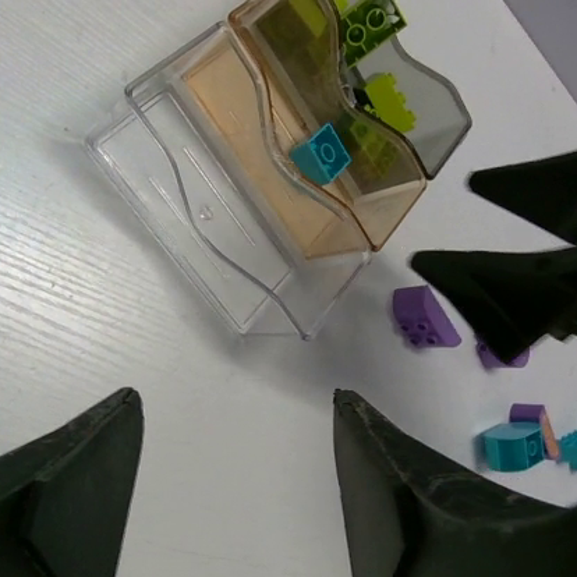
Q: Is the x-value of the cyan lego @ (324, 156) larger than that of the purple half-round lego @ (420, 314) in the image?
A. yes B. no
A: B
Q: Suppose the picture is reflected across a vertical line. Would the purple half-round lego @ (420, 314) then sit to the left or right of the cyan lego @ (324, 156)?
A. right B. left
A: B
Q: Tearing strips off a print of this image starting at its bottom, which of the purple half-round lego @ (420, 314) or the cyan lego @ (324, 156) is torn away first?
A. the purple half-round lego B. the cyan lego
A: A
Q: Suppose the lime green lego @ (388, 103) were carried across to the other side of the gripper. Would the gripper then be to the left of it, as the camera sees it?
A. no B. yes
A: A
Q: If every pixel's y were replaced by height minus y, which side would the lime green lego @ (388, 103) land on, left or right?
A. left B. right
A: B
